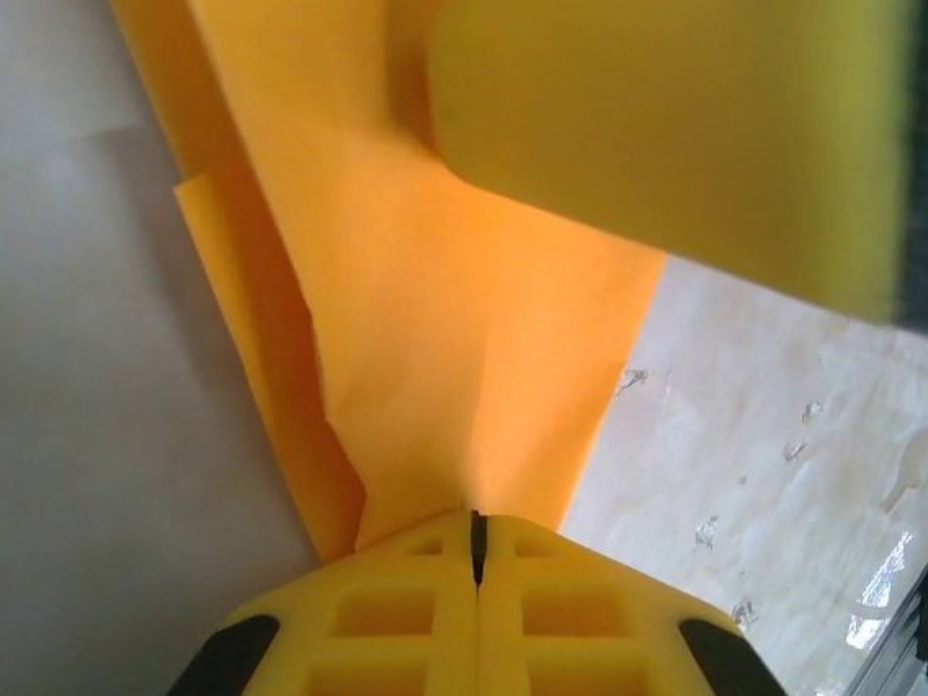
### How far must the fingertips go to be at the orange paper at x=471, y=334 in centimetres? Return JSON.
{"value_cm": 3.4}

